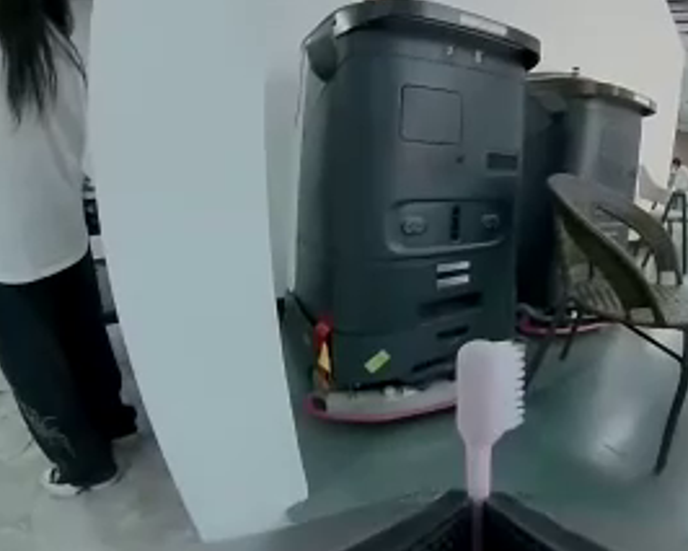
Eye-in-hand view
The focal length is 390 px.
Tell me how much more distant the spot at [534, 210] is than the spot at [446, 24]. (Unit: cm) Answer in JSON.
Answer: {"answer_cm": 59.1}
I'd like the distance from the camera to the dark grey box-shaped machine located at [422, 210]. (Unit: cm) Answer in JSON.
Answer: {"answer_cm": 90.6}
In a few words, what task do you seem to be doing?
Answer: Holding or moving a toothbrush-like object
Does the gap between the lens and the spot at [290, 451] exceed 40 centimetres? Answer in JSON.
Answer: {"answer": true}
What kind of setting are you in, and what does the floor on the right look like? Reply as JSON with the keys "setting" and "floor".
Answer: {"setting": "indoor space", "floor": "smooth, shiny grey-green"}
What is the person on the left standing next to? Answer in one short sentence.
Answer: The person is standing next to a white pillar or wall panel.
